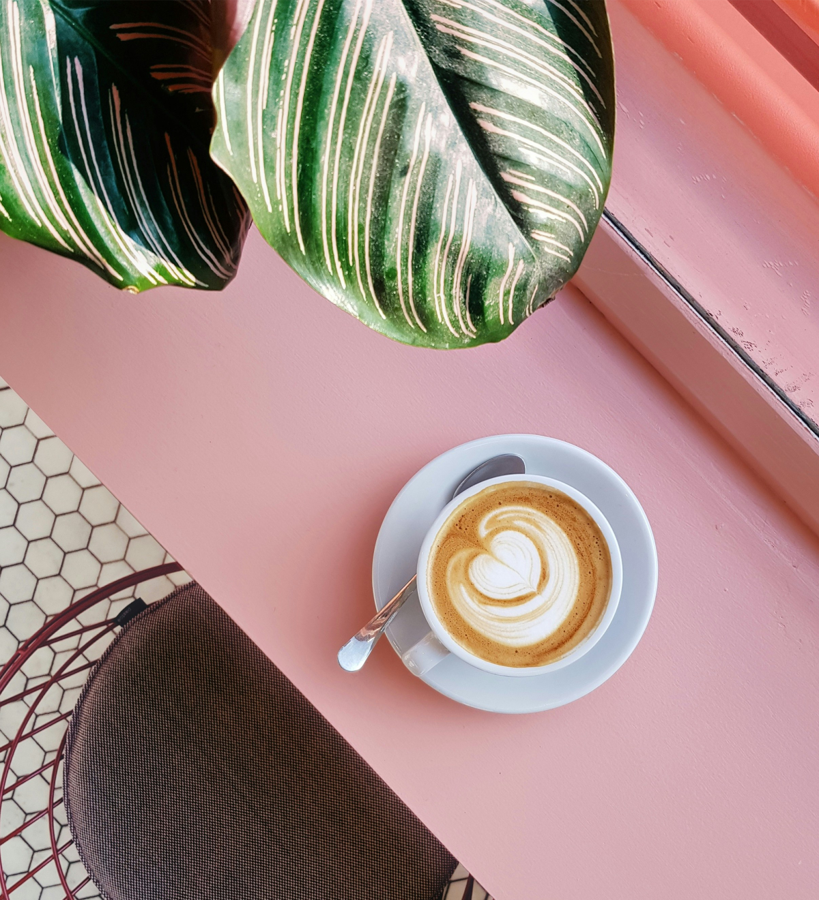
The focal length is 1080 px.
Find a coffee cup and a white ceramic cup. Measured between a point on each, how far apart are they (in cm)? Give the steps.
Coffee cup: pixel (504, 577), depth ≈ 53.9 cm
White ceramic cup: pixel (443, 637), depth ≈ 52.6 cm
Gap across the image ≈ 4.2 cm
Depth gap = 53.9 − 52.6 = 1.3 cm
Distance = √(gap across the image² + depth gap²) = √(4.2² + 1.3²) = 4.4 cm
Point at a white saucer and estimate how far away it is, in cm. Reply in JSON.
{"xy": [437, 497], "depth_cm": 57.6}
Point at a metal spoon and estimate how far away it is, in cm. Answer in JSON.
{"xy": [391, 607], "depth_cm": 55.4}
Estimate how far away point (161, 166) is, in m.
0.441
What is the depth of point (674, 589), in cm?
58.3
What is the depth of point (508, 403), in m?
0.595
